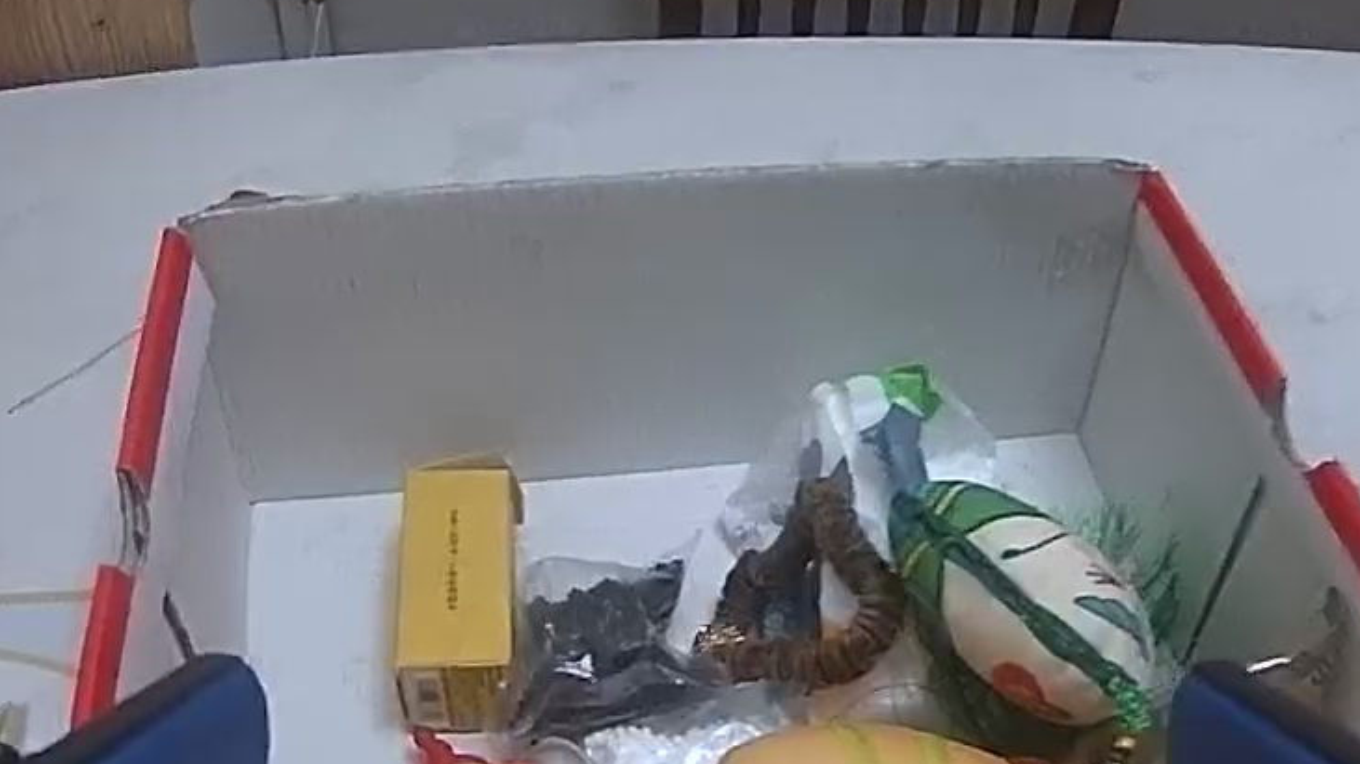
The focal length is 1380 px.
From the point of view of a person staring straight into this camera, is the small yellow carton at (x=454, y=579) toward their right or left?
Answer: right
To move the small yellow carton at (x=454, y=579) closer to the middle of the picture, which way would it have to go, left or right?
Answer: right
